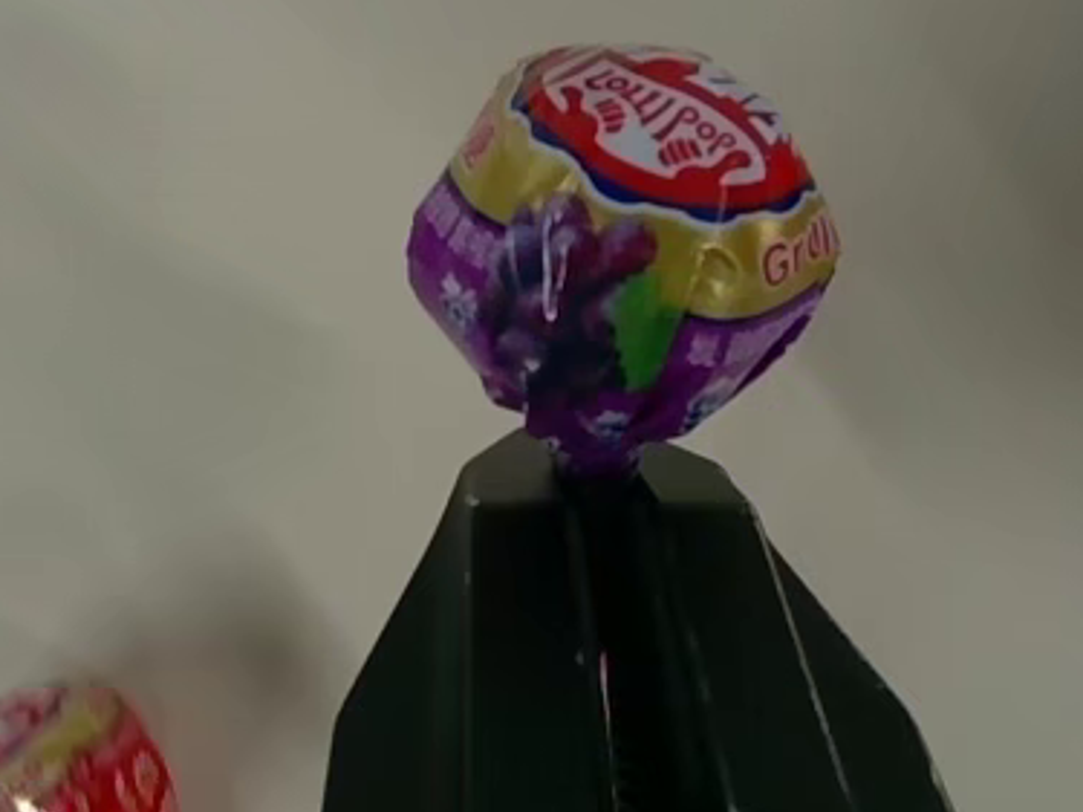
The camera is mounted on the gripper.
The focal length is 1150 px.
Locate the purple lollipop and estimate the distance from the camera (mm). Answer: [622, 241], 74 mm
